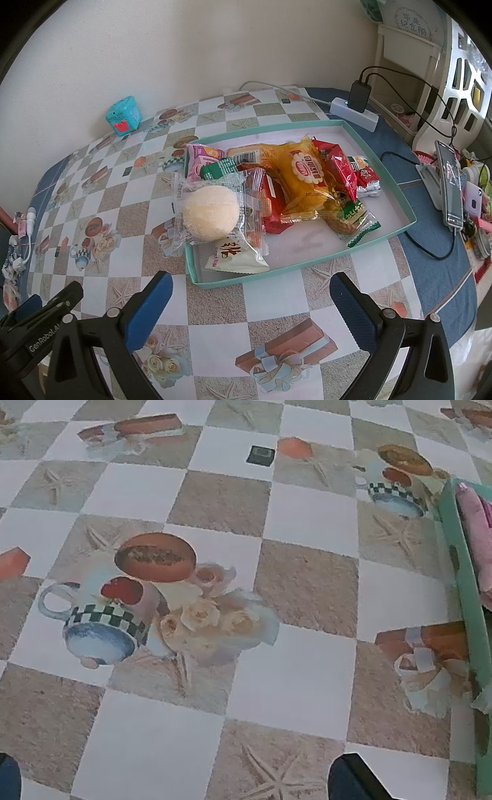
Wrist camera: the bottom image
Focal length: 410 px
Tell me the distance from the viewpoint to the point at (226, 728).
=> Close to 203 millimeters.
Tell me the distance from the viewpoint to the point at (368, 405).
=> Close to 390 millimeters.
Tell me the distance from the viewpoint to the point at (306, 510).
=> Close to 292 millimeters.
